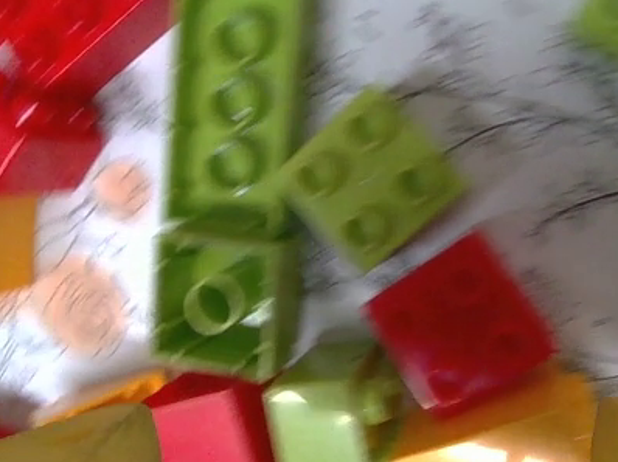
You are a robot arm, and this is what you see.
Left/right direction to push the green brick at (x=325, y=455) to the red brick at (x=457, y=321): right.
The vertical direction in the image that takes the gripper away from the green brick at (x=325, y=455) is up.
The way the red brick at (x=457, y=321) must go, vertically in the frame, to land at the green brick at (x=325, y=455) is down.
